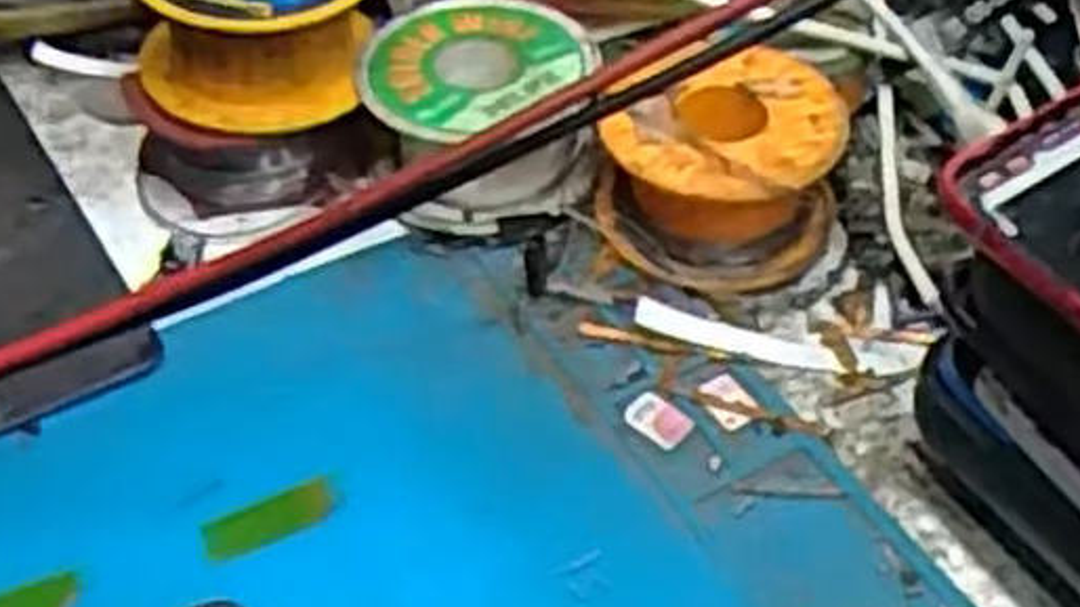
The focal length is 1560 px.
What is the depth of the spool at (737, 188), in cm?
34.8
